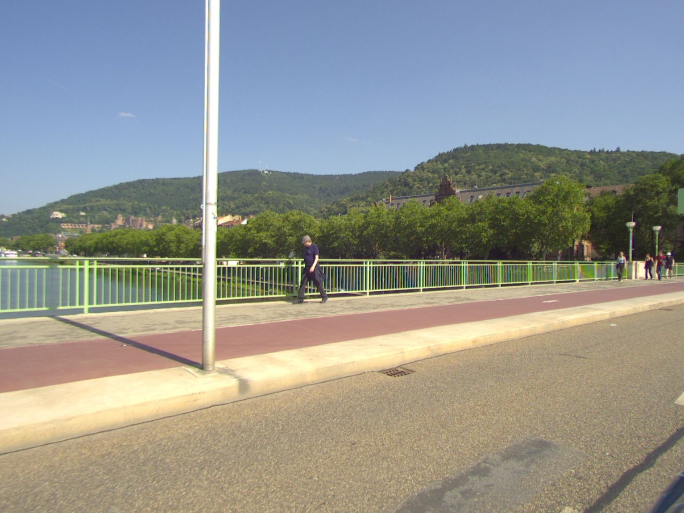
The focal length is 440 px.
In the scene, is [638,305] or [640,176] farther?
[640,176]

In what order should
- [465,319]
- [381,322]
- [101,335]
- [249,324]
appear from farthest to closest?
[465,319]
[381,322]
[249,324]
[101,335]

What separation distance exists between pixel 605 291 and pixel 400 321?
39.0 ft

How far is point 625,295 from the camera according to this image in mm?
15414

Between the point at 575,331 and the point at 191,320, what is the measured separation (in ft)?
25.0

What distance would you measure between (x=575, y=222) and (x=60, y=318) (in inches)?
3099

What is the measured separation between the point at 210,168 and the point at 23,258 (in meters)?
5.09

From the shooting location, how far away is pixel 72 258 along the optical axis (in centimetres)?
825

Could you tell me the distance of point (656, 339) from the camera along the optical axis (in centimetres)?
831

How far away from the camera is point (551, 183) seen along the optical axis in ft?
243

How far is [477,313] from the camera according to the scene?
993 cm

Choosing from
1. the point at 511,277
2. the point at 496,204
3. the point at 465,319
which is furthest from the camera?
the point at 496,204

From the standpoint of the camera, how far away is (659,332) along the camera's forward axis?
354 inches

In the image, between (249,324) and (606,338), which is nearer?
(249,324)

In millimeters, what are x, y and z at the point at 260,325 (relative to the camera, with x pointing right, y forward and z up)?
(-1417, 7662, -1153)

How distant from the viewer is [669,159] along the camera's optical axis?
7817 centimetres

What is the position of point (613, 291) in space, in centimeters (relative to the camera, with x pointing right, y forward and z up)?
(1035, 1707, -126)

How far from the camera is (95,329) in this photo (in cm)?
690

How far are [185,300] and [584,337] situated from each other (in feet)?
26.5

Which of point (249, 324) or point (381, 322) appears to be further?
point (381, 322)

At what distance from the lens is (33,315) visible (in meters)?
8.01

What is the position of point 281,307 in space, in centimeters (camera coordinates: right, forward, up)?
(-135, 984, -110)

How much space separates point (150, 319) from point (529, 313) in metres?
8.12
